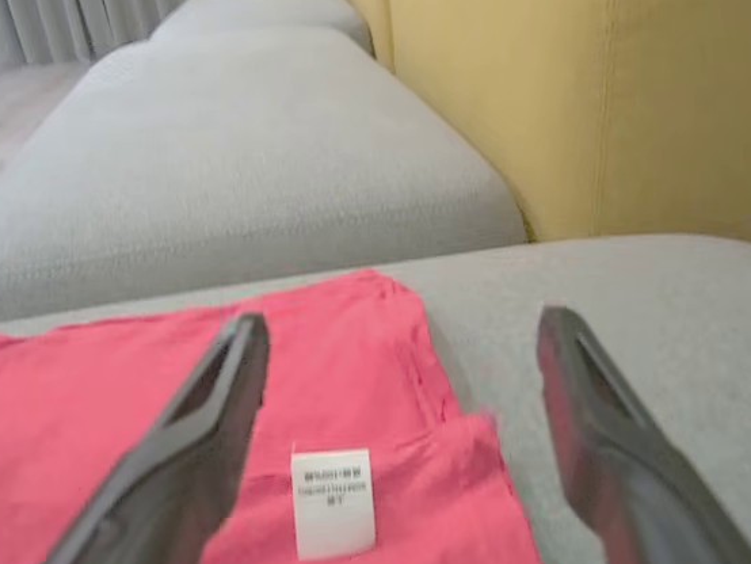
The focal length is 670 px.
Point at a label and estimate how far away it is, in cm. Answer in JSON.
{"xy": [335, 502], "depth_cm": 21.4}
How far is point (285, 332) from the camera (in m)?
0.347
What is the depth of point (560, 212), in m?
0.621
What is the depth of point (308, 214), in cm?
60.0
